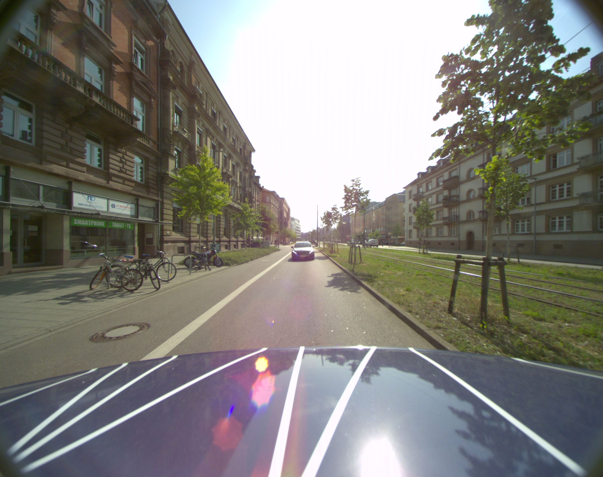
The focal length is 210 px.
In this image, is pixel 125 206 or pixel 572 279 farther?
pixel 125 206

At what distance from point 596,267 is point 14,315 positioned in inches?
1188

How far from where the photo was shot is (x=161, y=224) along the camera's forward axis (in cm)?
1419

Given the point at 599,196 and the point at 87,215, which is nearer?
the point at 87,215

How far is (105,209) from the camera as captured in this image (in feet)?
38.1

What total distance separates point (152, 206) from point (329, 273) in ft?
43.7

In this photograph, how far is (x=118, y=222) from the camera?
10691 mm

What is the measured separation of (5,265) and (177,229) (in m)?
11.8

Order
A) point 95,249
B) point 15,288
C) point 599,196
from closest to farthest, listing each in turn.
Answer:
point 15,288
point 95,249
point 599,196

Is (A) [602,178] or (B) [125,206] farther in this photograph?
(A) [602,178]

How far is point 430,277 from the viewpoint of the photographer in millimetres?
11029

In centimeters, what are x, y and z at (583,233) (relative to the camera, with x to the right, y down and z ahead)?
(2502, -64, 1886)

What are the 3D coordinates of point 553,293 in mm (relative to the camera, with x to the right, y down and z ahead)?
(8999, 1869, 7607)

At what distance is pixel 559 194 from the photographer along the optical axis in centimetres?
2204

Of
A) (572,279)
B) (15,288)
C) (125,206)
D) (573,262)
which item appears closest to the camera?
(15,288)

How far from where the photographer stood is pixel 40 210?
28.8 ft

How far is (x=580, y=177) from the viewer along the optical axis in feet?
60.9

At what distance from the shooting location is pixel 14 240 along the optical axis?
337 inches

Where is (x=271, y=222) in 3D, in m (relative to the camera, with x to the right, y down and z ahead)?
(-4.87, -2.89, 33.45)

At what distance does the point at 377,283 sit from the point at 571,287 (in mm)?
7756

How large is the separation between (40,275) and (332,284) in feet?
40.0

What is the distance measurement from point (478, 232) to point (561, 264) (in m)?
13.8

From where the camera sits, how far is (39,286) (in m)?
7.15
